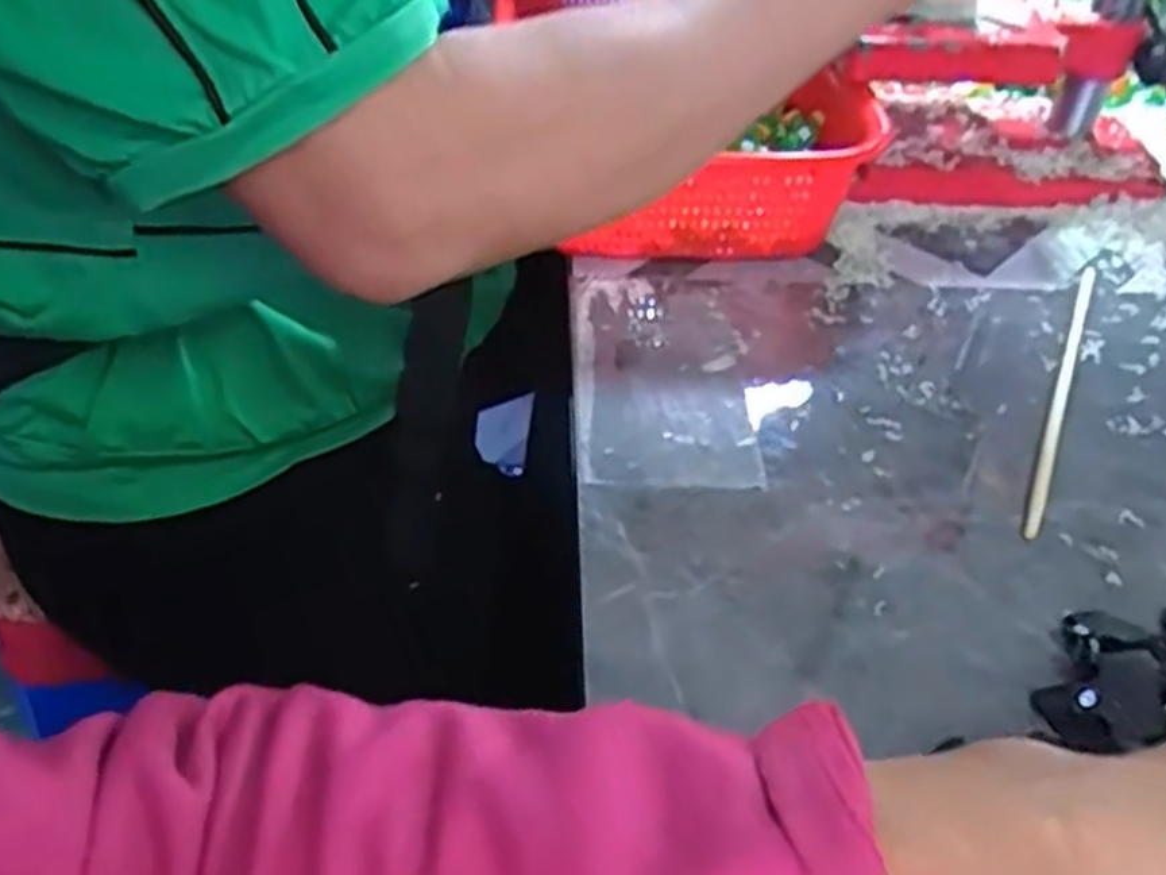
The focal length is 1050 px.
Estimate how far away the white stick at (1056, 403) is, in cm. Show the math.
Endpoints: (1088, 265), (1028, 540)
Physical size ≈ 11.6 cm
Apparent size = √((1088 − 1028)² + (540 − 265)²) = 281 px
Distance from the camera = focal length × physical size ÷ apparent size = 1050 × 11.6 ÷ 281 = 43.3 cm
